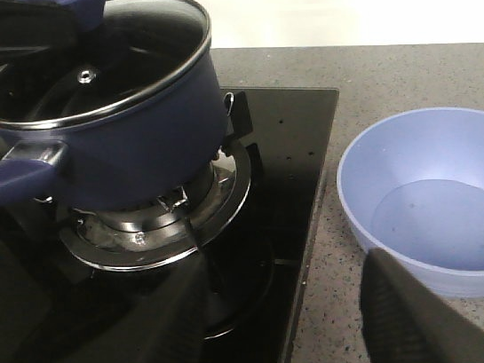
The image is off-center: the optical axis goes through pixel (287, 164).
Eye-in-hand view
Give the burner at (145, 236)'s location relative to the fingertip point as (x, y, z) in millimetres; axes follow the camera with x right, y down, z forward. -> (-118, 27, 243)
